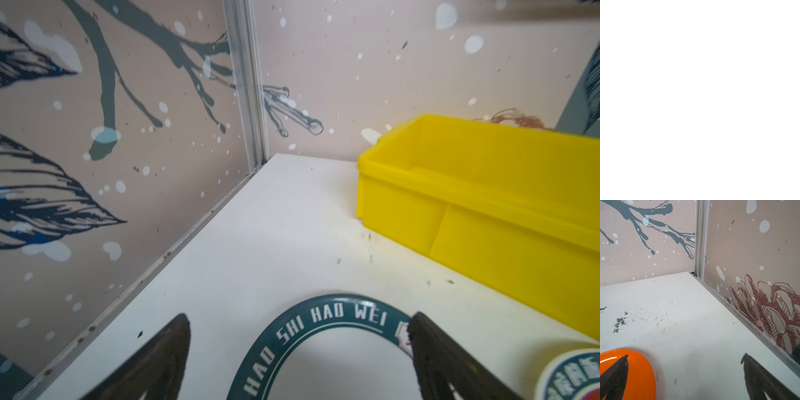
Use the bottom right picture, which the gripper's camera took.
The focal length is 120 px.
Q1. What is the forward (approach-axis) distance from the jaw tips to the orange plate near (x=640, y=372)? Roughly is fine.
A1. approximately 56 mm

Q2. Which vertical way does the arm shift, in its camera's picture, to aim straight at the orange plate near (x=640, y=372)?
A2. down

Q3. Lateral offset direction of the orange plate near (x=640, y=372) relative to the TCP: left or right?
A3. left

